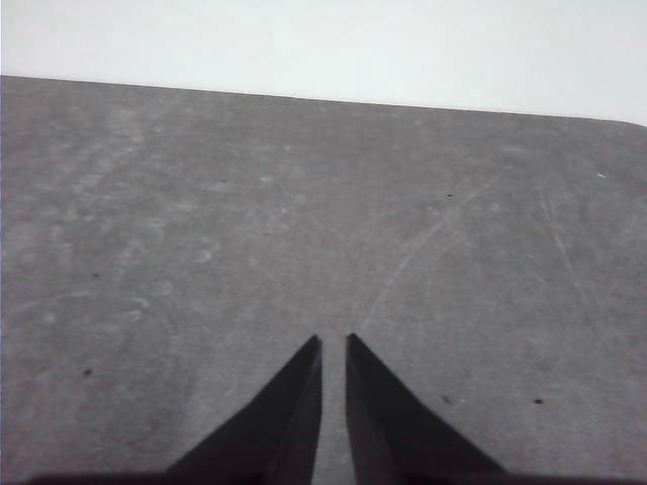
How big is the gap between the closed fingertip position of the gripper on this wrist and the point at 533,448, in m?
0.169

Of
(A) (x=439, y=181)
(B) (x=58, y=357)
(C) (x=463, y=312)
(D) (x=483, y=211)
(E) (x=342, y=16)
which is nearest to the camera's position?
(B) (x=58, y=357)

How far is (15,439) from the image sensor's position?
0.701 ft

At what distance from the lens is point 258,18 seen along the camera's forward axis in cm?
61.8

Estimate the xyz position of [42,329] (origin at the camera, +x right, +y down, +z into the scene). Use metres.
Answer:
(-0.170, 0.052, 0.270)

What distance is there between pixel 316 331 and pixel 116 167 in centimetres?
29.1

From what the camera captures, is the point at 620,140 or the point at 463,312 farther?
the point at 620,140

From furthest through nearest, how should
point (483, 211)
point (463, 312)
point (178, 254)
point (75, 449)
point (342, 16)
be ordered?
1. point (342, 16)
2. point (483, 211)
3. point (178, 254)
4. point (463, 312)
5. point (75, 449)

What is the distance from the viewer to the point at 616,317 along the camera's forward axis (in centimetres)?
32.4

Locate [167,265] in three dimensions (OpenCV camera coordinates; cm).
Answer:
(-11.9, 1.7, 33.1)

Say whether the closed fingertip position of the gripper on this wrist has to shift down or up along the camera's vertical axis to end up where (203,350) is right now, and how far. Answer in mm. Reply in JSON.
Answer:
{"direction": "down", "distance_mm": 35}

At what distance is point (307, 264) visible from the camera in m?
0.348

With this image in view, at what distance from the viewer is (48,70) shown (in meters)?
0.662

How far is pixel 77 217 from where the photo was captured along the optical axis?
14.64 inches

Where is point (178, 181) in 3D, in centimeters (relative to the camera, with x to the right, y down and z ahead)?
(-14.7, -5.8, 43.8)

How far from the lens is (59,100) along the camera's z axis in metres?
0.592

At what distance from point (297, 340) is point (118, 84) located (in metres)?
0.564

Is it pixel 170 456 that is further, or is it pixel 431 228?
pixel 431 228

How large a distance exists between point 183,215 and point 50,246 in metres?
0.099

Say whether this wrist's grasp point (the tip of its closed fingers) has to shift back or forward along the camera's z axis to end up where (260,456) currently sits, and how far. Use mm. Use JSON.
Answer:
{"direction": "back", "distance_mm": 53}

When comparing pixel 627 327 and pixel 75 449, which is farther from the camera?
pixel 627 327

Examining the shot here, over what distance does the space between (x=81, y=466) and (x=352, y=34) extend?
589 mm

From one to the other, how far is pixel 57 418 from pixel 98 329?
6.1 centimetres

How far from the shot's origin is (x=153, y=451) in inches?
8.48

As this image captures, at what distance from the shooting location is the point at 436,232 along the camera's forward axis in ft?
1.315

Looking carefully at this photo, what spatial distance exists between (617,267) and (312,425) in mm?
363

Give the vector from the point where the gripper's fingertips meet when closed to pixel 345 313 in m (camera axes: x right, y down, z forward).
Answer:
(0.008, 0.019, 0.182)
